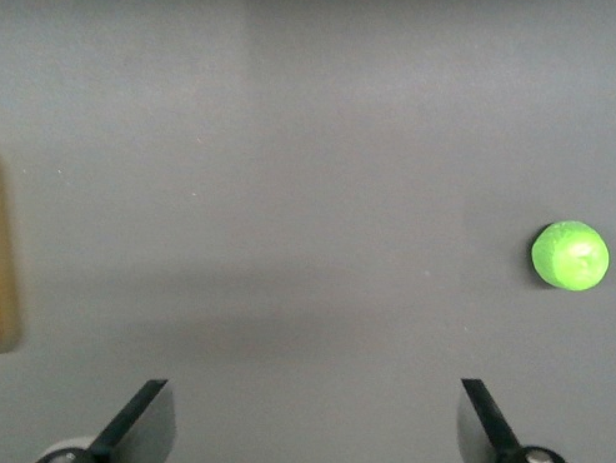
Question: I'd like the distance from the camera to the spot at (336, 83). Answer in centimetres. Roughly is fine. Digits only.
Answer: 54

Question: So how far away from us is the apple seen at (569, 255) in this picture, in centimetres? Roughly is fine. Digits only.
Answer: 48

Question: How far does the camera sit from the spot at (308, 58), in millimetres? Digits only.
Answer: 535

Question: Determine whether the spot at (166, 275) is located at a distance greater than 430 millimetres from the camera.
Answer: yes

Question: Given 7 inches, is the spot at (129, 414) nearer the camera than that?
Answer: yes

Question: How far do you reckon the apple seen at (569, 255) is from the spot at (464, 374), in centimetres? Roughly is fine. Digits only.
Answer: 20

